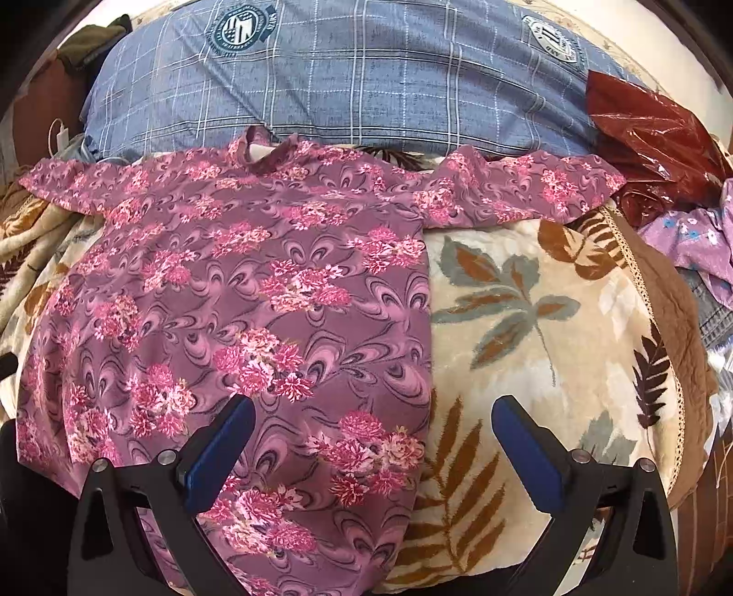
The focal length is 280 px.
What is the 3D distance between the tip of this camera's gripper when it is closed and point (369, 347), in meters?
0.059

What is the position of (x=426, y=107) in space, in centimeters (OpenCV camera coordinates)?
(8.7, -31.1, 34.4)

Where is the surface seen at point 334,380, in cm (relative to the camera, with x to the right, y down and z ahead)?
(-2.2, 4.4, 17.4)

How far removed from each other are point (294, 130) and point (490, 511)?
50.3 cm

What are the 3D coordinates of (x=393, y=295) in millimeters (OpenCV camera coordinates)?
(18, -12, 216)

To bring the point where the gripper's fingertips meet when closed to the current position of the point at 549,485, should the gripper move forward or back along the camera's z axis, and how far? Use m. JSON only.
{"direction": "back", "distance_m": 0.071}

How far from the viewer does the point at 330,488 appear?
0.139 metres

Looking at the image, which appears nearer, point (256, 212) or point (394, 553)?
point (394, 553)

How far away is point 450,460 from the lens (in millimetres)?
152

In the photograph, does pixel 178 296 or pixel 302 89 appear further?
pixel 302 89

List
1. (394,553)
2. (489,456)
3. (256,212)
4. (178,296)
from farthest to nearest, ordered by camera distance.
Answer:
(256,212)
(178,296)
(489,456)
(394,553)

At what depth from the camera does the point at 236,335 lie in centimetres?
18.8

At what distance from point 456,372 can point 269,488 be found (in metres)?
0.142

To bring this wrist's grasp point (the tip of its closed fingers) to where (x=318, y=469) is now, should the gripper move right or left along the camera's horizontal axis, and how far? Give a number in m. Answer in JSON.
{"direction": "left", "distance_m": 0.031}

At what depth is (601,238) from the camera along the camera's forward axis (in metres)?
0.282

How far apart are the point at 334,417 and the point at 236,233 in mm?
208

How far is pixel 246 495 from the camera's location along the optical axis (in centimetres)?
12.9

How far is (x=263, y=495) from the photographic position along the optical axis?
0.131 m

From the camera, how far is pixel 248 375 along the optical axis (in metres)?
0.172

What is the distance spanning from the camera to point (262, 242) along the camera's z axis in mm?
251

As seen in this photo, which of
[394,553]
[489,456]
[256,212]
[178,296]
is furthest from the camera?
[256,212]

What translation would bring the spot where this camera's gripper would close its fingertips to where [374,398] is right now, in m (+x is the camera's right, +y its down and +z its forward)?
(0.002, 0.017, 0.039)

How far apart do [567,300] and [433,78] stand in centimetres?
37.2

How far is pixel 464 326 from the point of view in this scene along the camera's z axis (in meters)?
0.206

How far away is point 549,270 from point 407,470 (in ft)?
0.781

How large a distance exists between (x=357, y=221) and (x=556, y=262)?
220 millimetres
